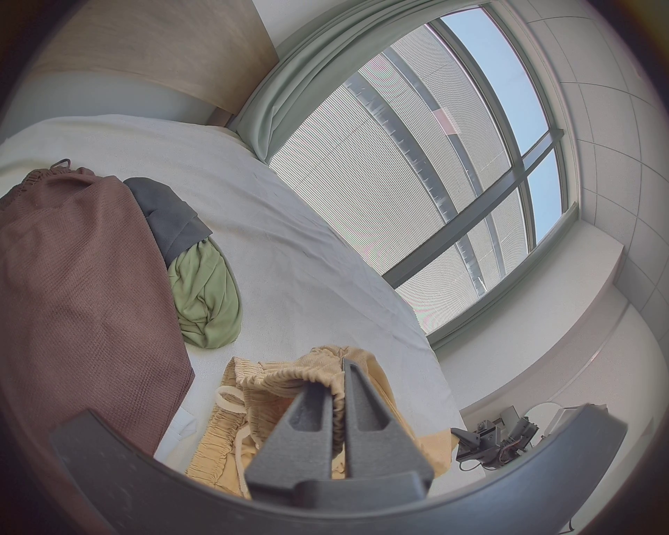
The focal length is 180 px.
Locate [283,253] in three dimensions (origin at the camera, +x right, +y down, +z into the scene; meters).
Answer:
(-0.129, -0.038, 0.444)

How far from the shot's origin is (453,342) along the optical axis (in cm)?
168.4

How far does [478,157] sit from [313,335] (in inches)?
67.37

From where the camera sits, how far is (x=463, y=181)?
1.159 meters

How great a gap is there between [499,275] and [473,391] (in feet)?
4.154

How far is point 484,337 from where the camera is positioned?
4.848 feet

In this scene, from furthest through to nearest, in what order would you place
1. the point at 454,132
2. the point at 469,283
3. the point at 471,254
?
1. the point at 469,283
2. the point at 471,254
3. the point at 454,132

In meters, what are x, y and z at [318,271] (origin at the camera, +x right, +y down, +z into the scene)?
(-0.048, 0.012, 0.544)

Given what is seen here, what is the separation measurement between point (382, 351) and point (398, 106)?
1.329m

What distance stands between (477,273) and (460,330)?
650 mm

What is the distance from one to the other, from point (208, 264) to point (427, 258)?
1.475m

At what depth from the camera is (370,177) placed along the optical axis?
110.1cm

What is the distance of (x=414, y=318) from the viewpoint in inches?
54.89

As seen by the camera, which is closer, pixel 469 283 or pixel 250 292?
pixel 250 292

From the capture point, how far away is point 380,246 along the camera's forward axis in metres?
1.408

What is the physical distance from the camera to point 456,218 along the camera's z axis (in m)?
1.313

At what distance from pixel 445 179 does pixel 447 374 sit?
188.0 centimetres

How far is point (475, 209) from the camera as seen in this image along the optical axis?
1212mm

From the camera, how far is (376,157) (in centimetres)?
102.9

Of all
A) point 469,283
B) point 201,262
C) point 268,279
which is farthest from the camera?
point 469,283

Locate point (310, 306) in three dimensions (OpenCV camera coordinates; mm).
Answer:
(-52, 86, 396)

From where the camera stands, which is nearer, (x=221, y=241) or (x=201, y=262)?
(x=201, y=262)

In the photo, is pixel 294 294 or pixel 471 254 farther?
pixel 471 254
